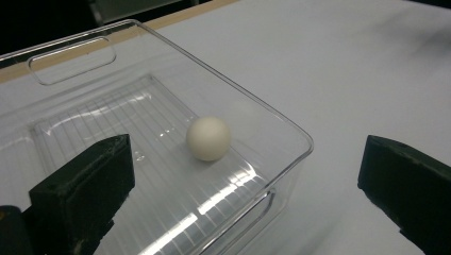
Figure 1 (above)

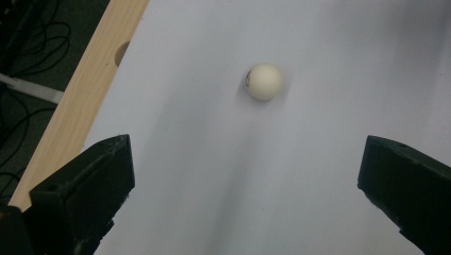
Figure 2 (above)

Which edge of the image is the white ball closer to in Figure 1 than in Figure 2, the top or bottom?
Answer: bottom
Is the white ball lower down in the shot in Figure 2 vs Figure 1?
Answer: no
